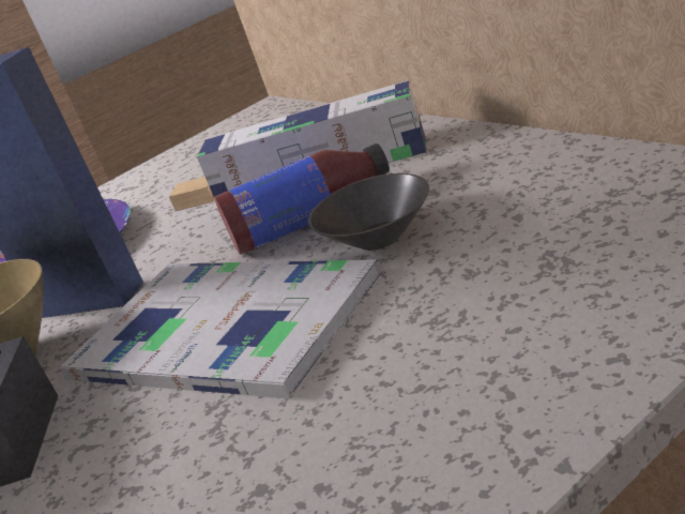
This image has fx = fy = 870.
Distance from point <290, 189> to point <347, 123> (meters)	0.123
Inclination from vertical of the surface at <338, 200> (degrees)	41
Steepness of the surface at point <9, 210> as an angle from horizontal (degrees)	90
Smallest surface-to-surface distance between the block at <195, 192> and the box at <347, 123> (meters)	0.009
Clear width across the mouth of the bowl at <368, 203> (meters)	0.100
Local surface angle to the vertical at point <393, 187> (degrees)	43
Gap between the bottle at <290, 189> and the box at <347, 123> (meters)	0.041
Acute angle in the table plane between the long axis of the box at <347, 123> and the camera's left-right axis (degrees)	3
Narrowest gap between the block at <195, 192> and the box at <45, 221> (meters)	0.149
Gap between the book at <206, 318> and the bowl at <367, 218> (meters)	0.015
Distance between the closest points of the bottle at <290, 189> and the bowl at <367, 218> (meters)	0.012
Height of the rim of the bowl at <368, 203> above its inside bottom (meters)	0.030
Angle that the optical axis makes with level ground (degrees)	27
